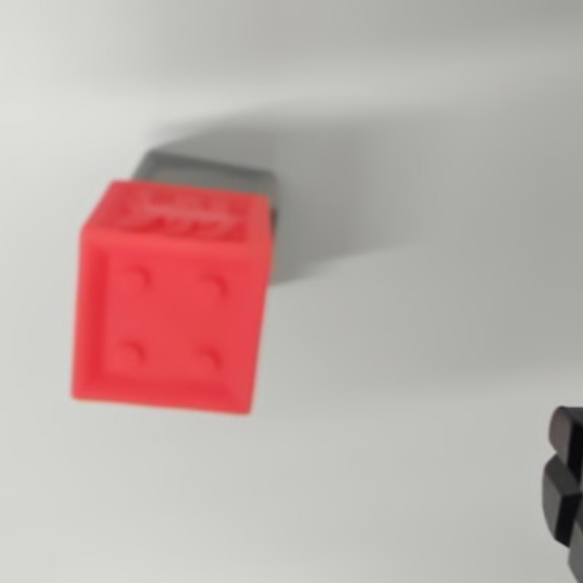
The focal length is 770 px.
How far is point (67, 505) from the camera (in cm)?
36.7
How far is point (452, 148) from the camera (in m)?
0.32
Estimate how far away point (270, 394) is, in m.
0.35
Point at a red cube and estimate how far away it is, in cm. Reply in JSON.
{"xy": [174, 255], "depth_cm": 22.0}
